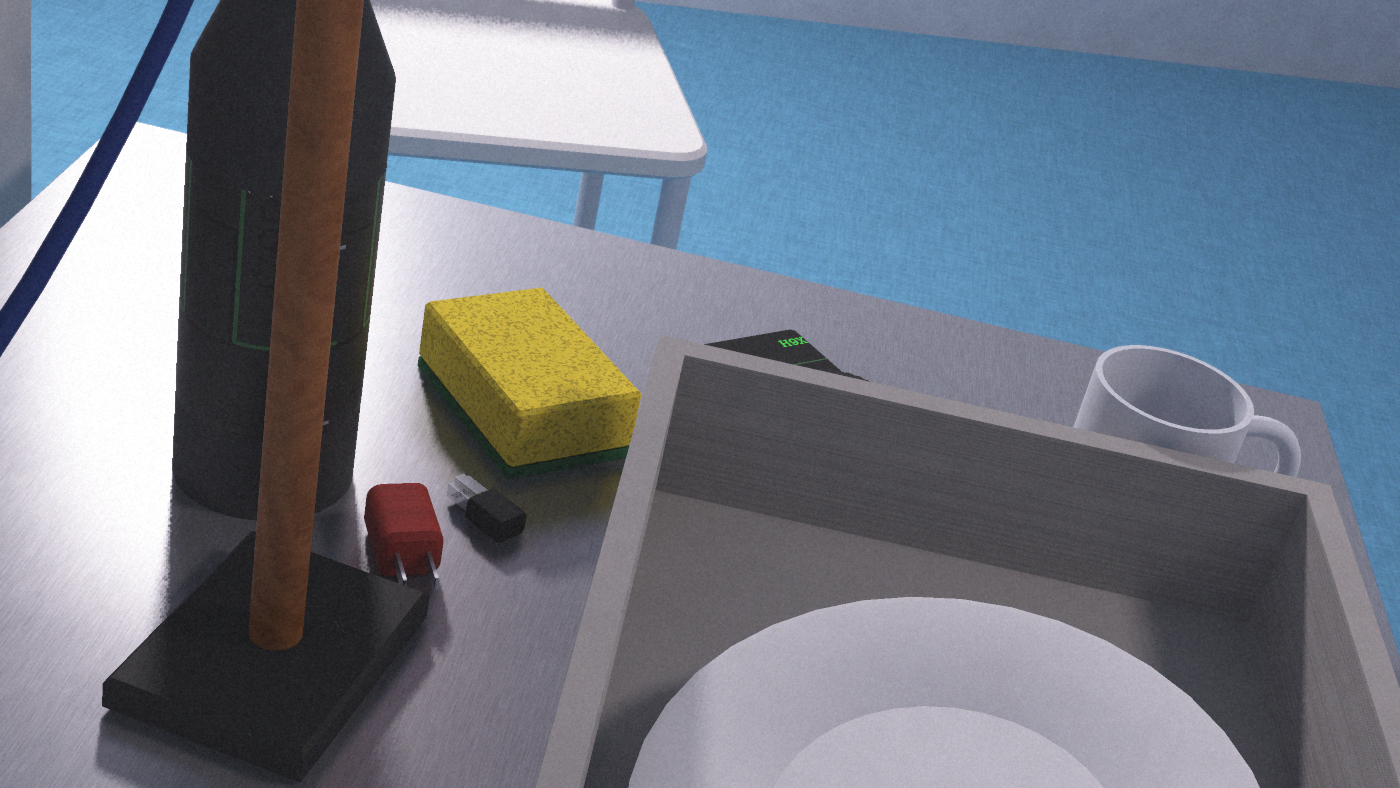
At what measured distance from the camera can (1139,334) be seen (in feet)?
8.761

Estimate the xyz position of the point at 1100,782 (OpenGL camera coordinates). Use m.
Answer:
(0.140, -0.136, -0.631)

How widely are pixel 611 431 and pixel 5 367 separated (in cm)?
27.1

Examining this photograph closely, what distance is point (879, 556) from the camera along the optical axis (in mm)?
802

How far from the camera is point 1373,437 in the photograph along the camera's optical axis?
2.537m

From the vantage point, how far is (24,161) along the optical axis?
41.54 inches

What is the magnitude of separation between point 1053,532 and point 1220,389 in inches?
4.46

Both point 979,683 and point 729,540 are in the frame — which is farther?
point 729,540

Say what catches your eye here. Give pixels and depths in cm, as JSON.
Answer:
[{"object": "plug", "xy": [487, 508], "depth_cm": 76.2}]

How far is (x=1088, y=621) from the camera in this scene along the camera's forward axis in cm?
79.1

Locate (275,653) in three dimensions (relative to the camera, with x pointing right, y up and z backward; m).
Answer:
(-0.155, -0.095, -0.657)

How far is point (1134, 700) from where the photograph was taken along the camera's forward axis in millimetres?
650

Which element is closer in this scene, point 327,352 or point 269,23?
point 327,352

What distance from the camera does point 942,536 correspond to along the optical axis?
80.8 centimetres

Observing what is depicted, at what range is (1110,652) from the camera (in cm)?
66.7

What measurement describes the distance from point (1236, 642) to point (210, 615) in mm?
440

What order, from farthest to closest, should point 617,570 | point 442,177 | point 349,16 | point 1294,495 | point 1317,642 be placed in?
point 442,177 > point 1294,495 > point 1317,642 > point 617,570 > point 349,16

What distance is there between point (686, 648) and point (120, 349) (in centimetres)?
30.9
